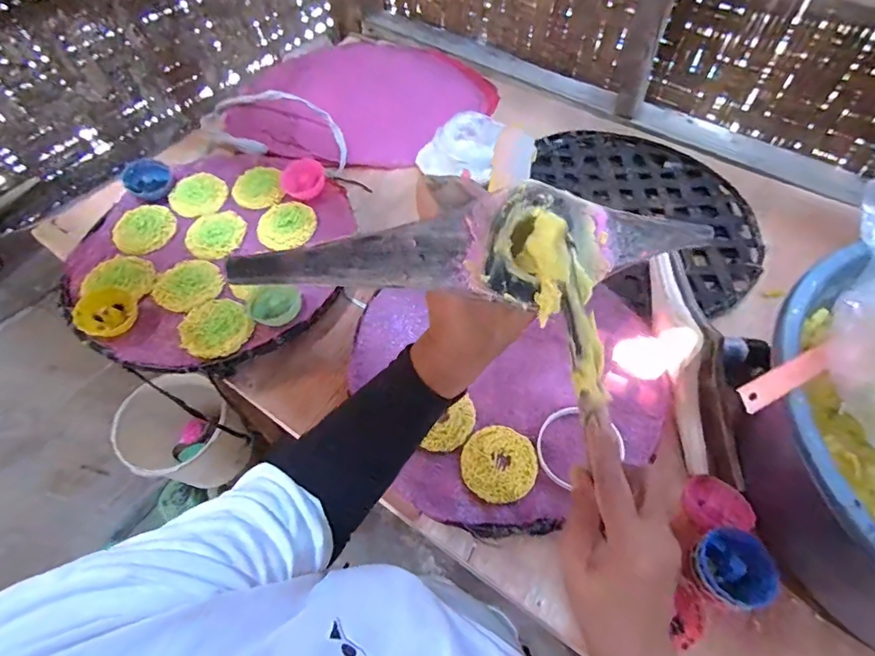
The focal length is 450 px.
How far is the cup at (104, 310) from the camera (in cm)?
53.1
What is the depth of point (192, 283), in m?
0.561
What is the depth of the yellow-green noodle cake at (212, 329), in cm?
52.2
